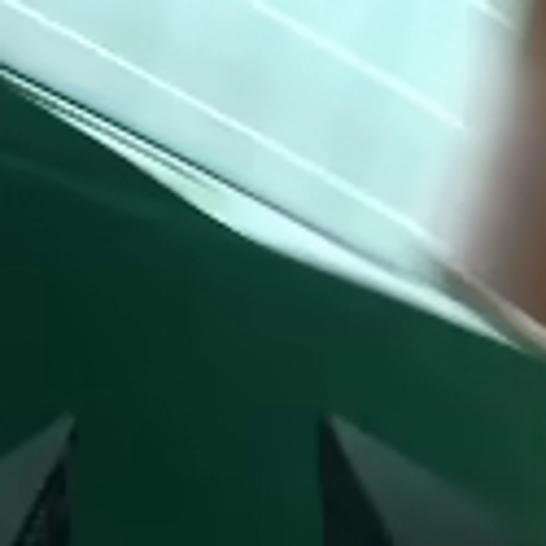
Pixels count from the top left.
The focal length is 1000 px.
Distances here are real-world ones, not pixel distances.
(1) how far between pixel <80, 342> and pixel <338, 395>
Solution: Roughly 11.9 centimeters.
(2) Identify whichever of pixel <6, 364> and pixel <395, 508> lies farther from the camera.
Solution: Pixel <6, 364>.
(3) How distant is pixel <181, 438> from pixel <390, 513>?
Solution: Roughly 27.7 centimeters.
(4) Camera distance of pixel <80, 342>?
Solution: Roughly 41.2 centimeters.
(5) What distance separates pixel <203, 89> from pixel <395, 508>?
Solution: Roughly 34.0 centimeters.
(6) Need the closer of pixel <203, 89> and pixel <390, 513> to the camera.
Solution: Pixel <390, 513>.
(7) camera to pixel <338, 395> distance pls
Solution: Roughly 45.3 centimeters.
